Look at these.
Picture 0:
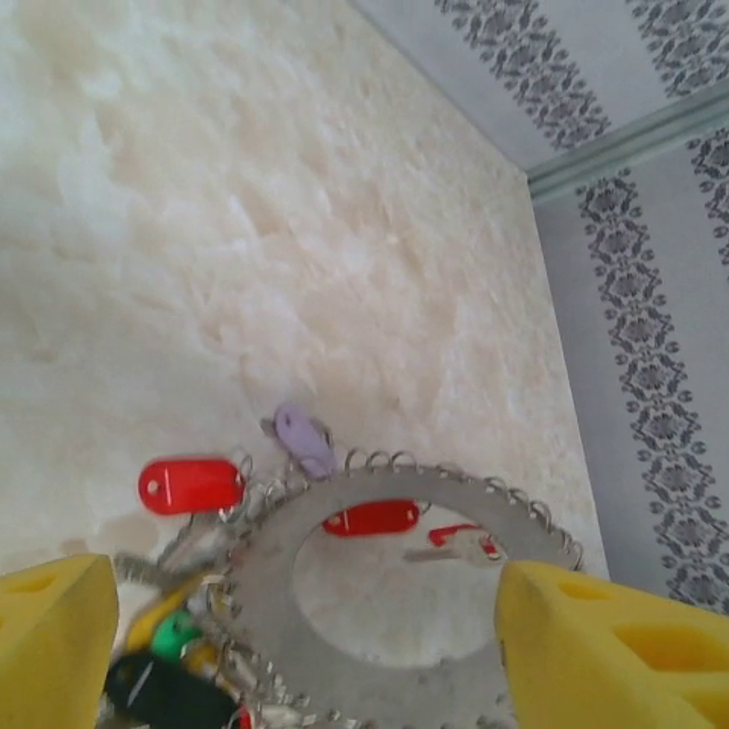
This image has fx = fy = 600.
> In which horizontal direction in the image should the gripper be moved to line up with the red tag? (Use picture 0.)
Left.
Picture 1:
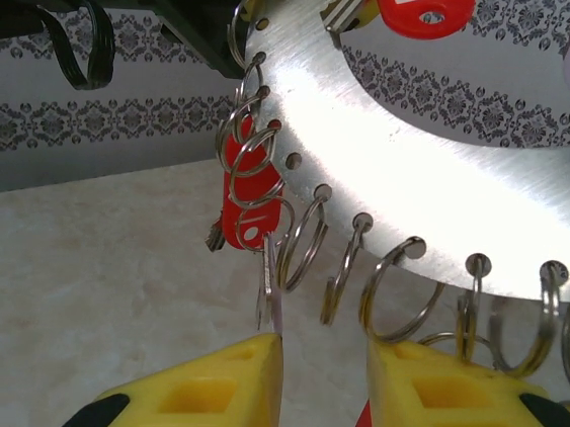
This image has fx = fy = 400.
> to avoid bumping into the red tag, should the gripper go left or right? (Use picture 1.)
Left.
